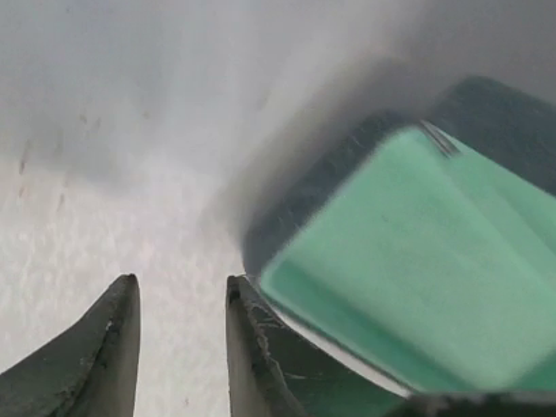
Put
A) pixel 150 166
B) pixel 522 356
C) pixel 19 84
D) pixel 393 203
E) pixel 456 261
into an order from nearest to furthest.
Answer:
pixel 19 84, pixel 150 166, pixel 393 203, pixel 456 261, pixel 522 356

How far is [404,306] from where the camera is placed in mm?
212

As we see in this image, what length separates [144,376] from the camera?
0.628 ft

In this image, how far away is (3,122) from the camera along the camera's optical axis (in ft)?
0.44

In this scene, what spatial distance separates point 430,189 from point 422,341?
0.07 metres

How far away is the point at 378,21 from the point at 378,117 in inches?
1.05

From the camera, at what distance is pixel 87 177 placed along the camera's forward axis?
148 mm

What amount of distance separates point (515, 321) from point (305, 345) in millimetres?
162

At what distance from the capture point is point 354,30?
152 millimetres

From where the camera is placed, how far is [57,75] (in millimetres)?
132

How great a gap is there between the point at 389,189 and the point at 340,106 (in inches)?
1.35

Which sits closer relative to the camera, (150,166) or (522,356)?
(150,166)

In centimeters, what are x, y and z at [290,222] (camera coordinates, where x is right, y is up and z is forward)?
(0.3, -0.4, 17.7)

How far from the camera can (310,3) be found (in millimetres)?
144

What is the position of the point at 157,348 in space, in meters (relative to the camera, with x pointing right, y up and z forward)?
(-0.040, -0.046, 0.187)

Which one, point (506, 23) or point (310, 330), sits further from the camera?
point (310, 330)

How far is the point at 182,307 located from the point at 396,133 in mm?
82

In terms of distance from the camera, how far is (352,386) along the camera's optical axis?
0.08 meters

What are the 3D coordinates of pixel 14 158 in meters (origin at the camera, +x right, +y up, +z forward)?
(-0.066, 0.013, 0.138)

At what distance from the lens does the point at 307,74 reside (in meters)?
0.15

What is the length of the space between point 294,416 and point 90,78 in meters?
0.10

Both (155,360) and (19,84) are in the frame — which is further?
(155,360)

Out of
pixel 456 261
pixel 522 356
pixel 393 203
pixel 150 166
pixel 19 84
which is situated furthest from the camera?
pixel 522 356
